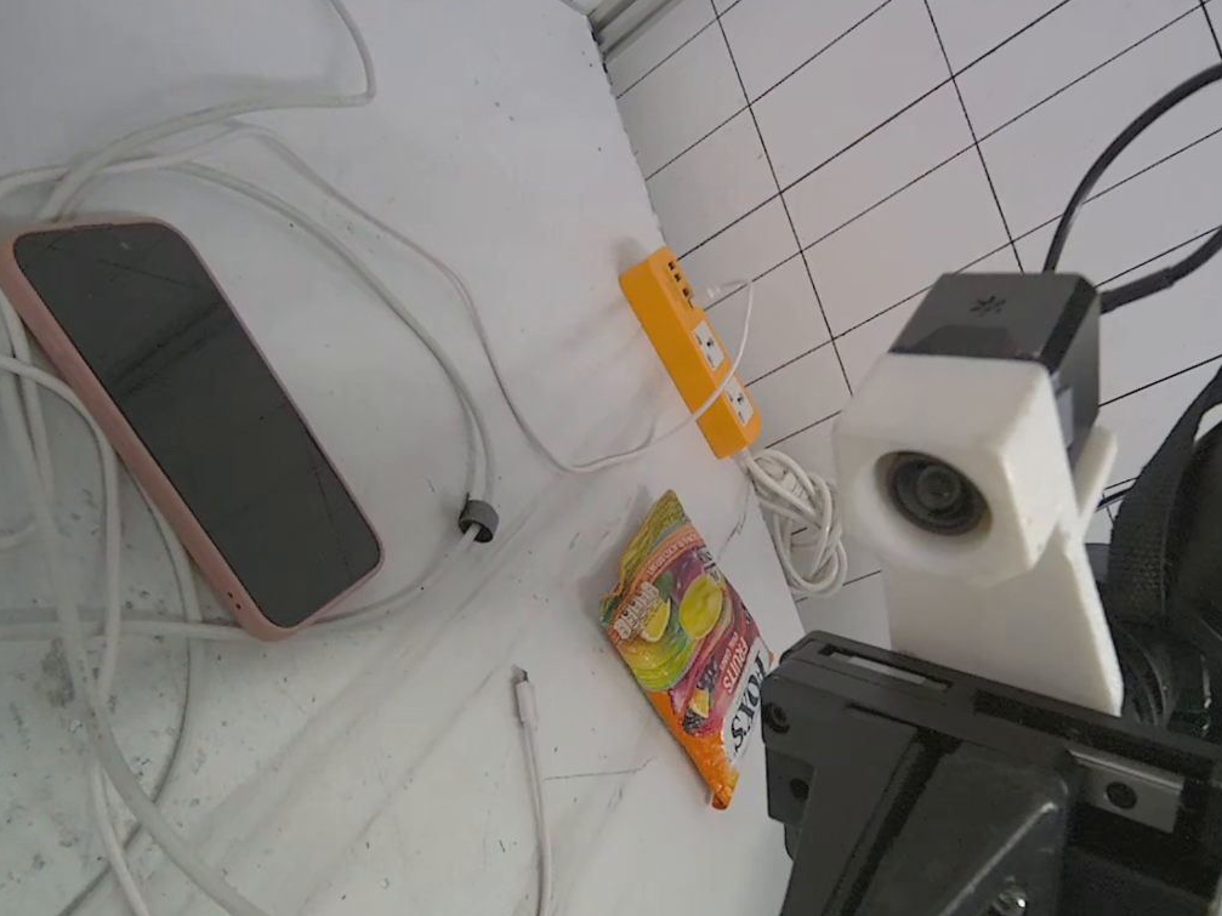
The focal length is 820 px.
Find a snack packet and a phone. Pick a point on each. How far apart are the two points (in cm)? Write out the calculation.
Snack packet: pixel (685, 635), depth ≈ 50.8 cm
Phone: pixel (126, 311), depth ≈ 28.4 cm
Offset in the image plane ≈ 23.1 cm
Depth offset = 50.8 - 28.4 = 22.4 cm
Straight-line distance = sqrt(offset in the image plane^2 + depth offset^2) = sqrt(23.1^2 + 22.4^2) = 32.2 cm
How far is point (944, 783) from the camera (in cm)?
15.2
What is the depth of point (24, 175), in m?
0.280
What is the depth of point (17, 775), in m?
0.235
